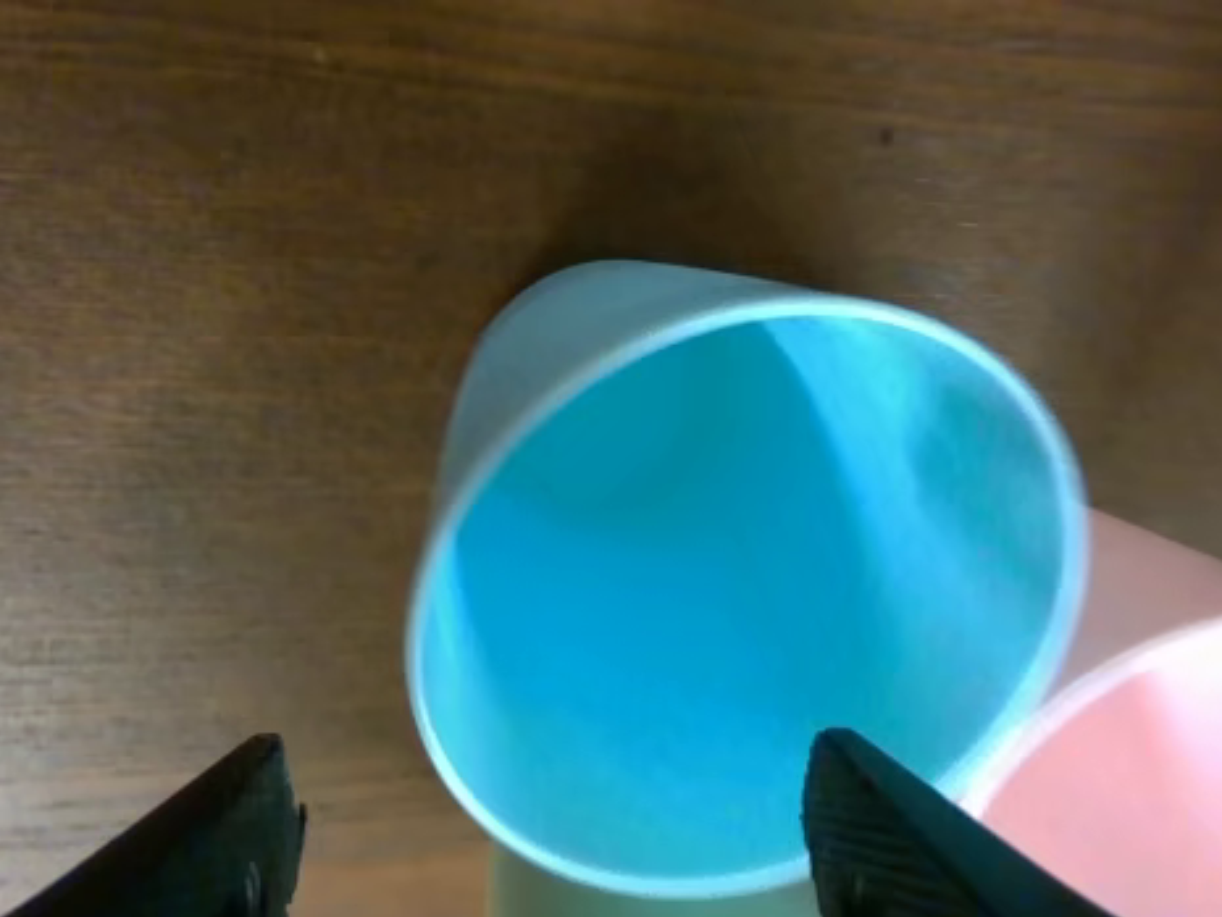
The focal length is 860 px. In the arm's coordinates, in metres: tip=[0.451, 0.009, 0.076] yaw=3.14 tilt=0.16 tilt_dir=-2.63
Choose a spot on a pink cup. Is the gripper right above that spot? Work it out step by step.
Pink cup: pixel (1215, 765)
Going straight down, the gripper lands at: (501, 502)
Error right in the picture ≈ 0.118 m
Error up in the picture ≈ -0.033 m
Picture right, in the arm's axes = (cos(yaw), sin(yaw)) = (cos(3.14), sin(3.14)) = (-1.000, 0.002)
Picture up, in the arm's axes = (-sin(yaw), cos(yaw)) = (-0.002, -1.000)
Move = error right * picture right + error up * picture up = 0.118 * (-1.000, 0.002) + (-0.033) * (-0.002, -1.000) = (-0.118, 0.033) m
Goal = tip + move = (0.451, 0.009) + (-0.118, 0.033) = (0.333, 0.042) m
Length of the move = sqrt((-0.118)^2 + 0.033^2) = 0.123 m
Lined up (within 0.02 m)? 0.123 >= 0.02, so no
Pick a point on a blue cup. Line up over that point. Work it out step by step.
Blue cup: pixel (742, 605)
Going straight down, the gripper lands at: (501, 502)
Error right in the picture ≈ 0.040 m
Error up in the picture ≈ -0.010 m
Picture right, in the arm's axes = (cos(yaw), sin(yaw)) = (cos(3.14), sin(3.14)) = (-1.000, 0.002)
Picture up, in the arm's axes = (-sin(yaw), cos(yaw)) = (-0.002, -1.000)
Move = error right * picture right + error up * picture up = 0.040 * (-1.000, 0.002) + (-0.010) * (-0.002, -1.000) = (-0.040, 0.010) m
Goal = tip + move = (0.451, 0.009) + (-0.040, 0.010) = (0.411, 0.019) m
Length of the move = sqrt((-0.040)^2 + 0.010^2) = 0.041 m
Lined up before the move (within 0.02 m)? 0.041 >= 0.02, so no
